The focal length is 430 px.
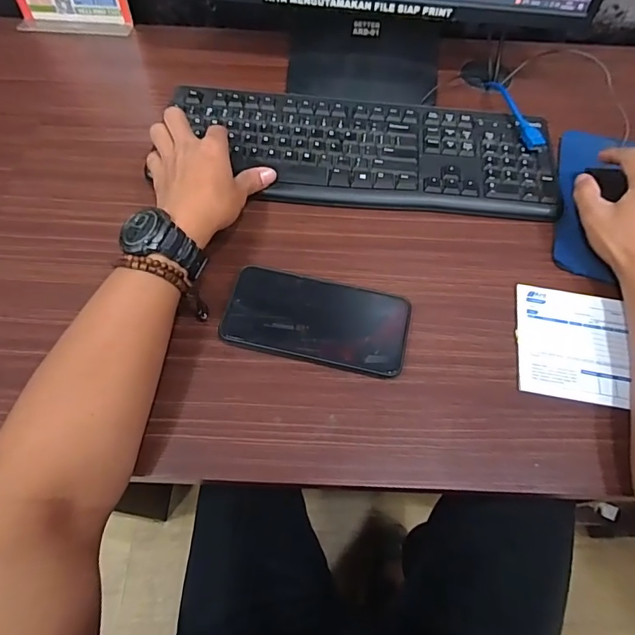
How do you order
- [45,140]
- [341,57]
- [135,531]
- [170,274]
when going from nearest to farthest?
[170,274] → [45,140] → [341,57] → [135,531]

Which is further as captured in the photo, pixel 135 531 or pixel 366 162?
pixel 135 531

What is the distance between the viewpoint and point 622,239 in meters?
0.39

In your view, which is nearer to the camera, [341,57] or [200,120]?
[200,120]

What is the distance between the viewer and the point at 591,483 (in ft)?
1.12

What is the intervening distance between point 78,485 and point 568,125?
0.64 metres

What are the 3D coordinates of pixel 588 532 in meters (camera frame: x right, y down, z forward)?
(0.630, 0.499, 0.999)

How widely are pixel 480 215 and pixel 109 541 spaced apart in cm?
97.2

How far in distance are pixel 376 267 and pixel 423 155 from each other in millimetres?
146

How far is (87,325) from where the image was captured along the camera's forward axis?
311 millimetres

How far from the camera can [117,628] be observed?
0.90 m

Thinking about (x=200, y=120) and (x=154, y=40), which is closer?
(x=200, y=120)

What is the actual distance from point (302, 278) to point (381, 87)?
29.8 centimetres

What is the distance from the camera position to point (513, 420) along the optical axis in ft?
1.18

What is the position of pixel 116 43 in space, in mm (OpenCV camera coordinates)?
(-281, -384, 613)

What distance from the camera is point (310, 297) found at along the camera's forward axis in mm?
403

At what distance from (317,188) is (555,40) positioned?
48.7 centimetres

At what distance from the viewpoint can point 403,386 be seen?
0.37 m

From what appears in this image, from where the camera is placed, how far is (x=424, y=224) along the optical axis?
0.45 meters

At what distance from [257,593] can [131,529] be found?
59.0 cm

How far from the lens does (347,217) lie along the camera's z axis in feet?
1.52

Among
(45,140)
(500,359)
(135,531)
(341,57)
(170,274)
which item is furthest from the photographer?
(135,531)

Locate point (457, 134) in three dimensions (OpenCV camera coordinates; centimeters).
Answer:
(15.8, -20.6, 48.9)
